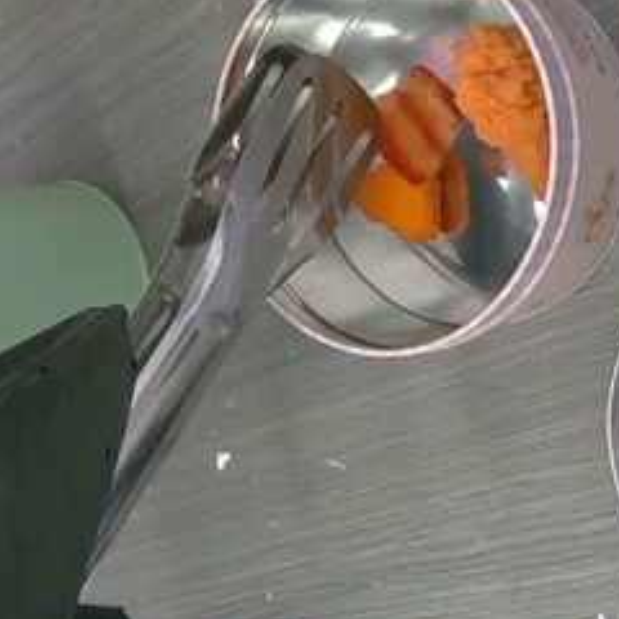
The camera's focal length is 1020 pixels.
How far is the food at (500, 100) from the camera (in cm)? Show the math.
Actual span ≈ 4.9 cm
Opposite edges: (486, 23), (513, 168)
Span in pixels = sqrt((513 - 486)^2 + (168 - 23)^2) = 147 px
Distance from the camera = focal length * actual span / span in pixels = 1020 * 4.9 / 147 = 34.0 cm
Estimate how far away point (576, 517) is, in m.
0.368
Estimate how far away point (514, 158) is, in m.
0.339
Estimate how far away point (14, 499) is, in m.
0.108
